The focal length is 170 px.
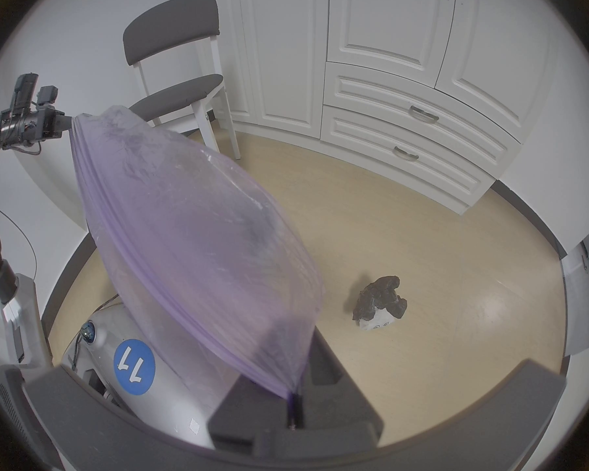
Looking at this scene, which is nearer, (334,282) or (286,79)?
(334,282)

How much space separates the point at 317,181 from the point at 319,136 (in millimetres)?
249

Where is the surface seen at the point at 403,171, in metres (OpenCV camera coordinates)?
(0.493, -0.286, 0.659)

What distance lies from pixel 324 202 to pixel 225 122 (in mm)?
926

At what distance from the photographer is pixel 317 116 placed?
26.34 inches

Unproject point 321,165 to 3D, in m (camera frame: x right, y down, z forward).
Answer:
(0.134, -0.343, 0.787)

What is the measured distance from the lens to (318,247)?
1.828ft

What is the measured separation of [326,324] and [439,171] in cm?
73.0

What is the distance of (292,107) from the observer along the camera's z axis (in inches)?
27.21

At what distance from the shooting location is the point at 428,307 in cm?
43.6

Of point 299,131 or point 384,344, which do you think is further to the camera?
point 299,131

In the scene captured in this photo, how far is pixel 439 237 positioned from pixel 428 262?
15.3 centimetres

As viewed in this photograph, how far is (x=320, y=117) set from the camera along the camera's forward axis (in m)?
0.670

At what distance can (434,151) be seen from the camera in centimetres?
50.5

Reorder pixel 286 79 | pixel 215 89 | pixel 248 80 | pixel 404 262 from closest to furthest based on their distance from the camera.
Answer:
pixel 215 89
pixel 404 262
pixel 286 79
pixel 248 80

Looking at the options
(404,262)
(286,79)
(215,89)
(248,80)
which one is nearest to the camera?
(215,89)

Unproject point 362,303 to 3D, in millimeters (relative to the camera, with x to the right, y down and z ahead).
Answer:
(164, 166, 380)

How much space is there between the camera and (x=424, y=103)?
0.397m

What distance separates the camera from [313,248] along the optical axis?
0.556 m

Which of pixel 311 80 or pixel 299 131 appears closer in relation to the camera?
pixel 311 80

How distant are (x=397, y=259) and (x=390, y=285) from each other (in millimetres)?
252

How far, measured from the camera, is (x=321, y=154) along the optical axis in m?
0.837

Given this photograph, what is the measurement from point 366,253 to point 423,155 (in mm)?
475
